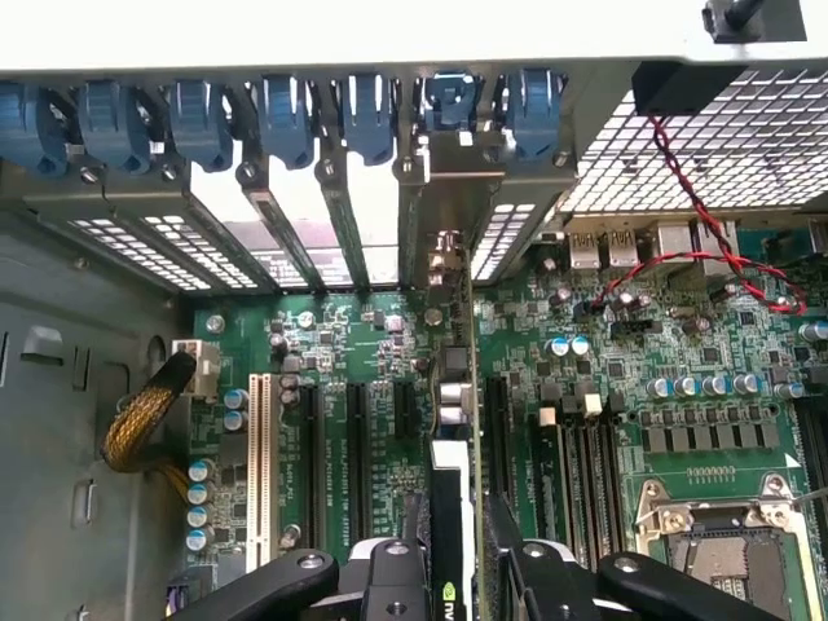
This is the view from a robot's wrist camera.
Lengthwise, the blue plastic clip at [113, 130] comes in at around 0.8 inches.
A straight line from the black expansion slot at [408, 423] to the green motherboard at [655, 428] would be 4.4 inches long.
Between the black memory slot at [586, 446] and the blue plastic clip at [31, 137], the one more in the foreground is the blue plastic clip.
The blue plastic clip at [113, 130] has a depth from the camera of 4.6 inches.
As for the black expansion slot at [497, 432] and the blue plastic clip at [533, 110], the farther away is the black expansion slot.
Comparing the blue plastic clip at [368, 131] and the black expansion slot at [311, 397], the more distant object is the black expansion slot.
